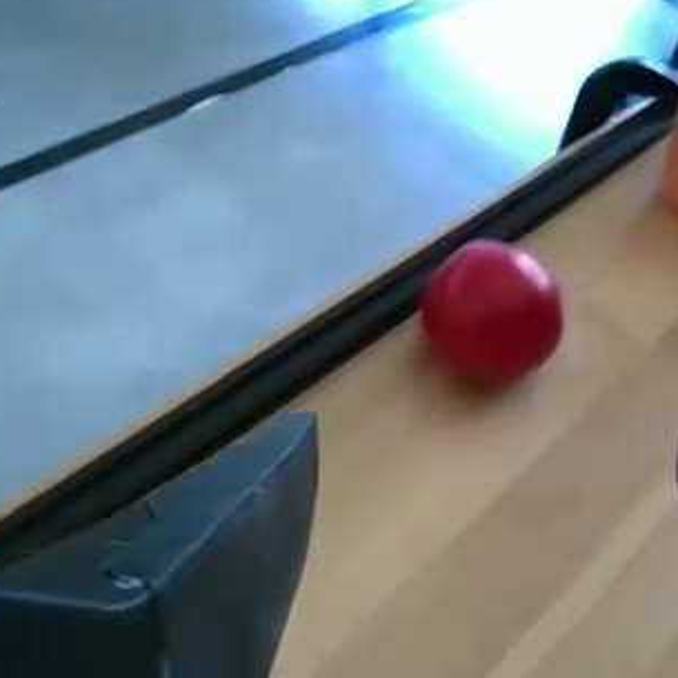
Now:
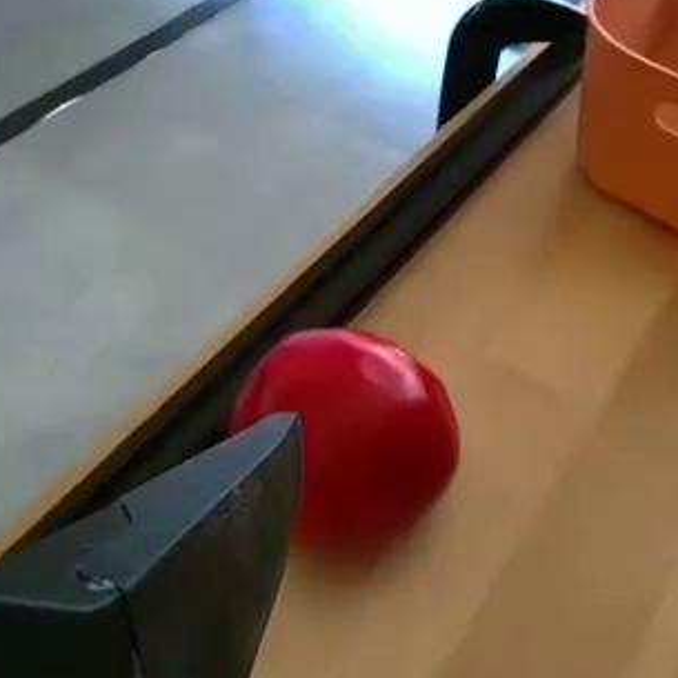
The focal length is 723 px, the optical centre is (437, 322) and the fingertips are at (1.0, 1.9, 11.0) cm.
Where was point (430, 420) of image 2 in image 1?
[550, 307]
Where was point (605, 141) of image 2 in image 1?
out of view
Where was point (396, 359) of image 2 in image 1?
[536, 265]
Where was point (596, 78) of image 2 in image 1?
out of view
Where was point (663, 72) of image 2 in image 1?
out of view
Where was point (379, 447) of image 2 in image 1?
[518, 314]
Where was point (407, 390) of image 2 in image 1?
[541, 284]
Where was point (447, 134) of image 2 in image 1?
[574, 150]
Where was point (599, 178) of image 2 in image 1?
[674, 200]
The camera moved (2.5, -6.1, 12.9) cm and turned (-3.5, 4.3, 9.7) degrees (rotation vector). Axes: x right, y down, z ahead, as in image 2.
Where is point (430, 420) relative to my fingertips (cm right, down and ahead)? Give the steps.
In image 1: (550, 307)
Lens distortion: small
Corrected for the turn = (550, 307) rotated by (3.5, -4.3, -9.7) degrees = (488, 249)
Disparity in y = 249 - 420 = -171 px
Pixels from centre = 249 - 322 = -73 px
Depth = (focal length * move down - pixels from centre * move ahead) / disparity = (723 * (-6.1) - (-73) * 12.9) / (-171) = (-4410.3 - (-941.7)) / (-171) = -3468.6 / (-171) = 20.3 cm
Right of the camera = (x - centre x) * depth / focal length = (430 - 437) * 20.3 / 723 = -0.2 cm
Down from the camera = (y - centre y) * depth / focal length = (420 - 322) * 20.3 / 723 = 2.8 cm
From the fingertips = (right, down, depth) - fingertips = (-0.2, 2.8, 20.3) - (1.0, 1.9, 11.0) = (-1.2, 0.9, 9.3) cm
Between the fingers? no
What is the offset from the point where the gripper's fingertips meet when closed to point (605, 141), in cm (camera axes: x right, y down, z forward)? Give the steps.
In image 1: out of view, so can't triangulate
Depth by eye: about 31.1 cm
Right of the camera = (x - centre x) * depth / focal length = (605 - 437) * 31.1 / 723 = 7.2 cm
Down from the camera = (y - centre y) * depth / focal length = (141 - 322) * 31.1 / 723 = -7.8 cm
From the fingertips = (right, down, depth) - fingertips = (7.2, -7.8, 31.1) - (1.0, 1.9, 11.0) = (6.2, -9.7, 20.1) cm
Between the fingers? no
